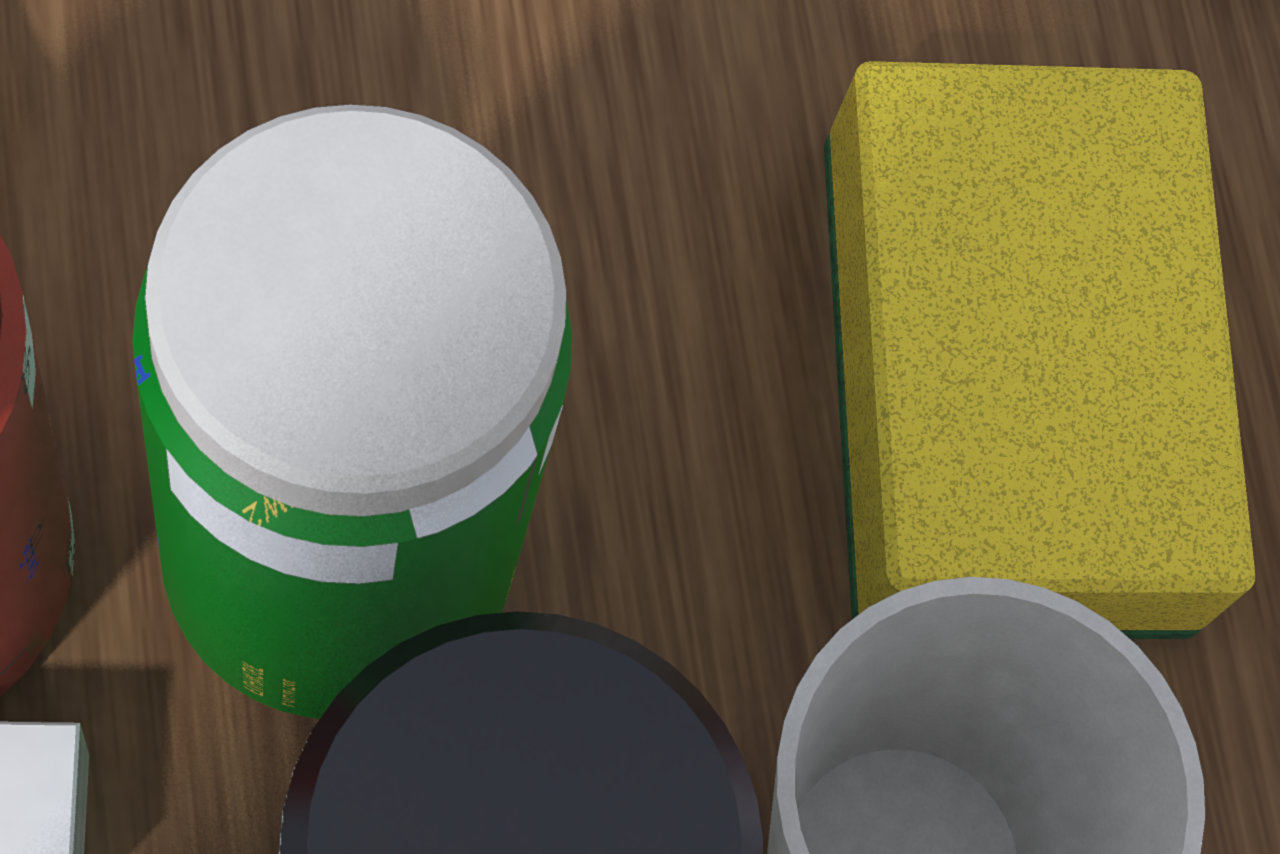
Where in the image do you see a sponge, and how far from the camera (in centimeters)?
(1035, 340), 54.0 centimeters

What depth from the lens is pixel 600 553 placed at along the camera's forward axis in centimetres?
55.4

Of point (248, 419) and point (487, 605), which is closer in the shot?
point (248, 419)

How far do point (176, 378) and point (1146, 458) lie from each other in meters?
0.208

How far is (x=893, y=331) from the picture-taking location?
21.15 inches

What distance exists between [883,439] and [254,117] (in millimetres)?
149

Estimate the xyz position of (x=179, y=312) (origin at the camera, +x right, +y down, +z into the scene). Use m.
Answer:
(-0.068, -0.017, 0.412)

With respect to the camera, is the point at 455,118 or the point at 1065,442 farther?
the point at 455,118

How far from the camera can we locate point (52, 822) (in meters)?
0.495

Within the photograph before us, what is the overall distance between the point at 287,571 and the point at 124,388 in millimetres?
125

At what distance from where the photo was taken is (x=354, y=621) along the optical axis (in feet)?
1.523

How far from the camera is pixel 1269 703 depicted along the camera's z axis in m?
0.561

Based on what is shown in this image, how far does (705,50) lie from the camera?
59.4cm

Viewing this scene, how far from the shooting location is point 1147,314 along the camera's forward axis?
545 millimetres

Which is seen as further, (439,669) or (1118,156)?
(1118,156)

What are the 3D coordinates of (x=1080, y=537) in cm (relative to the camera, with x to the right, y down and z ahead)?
(8.3, 2.1, 52.8)

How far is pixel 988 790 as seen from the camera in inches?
21.35

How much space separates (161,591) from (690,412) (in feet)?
0.367
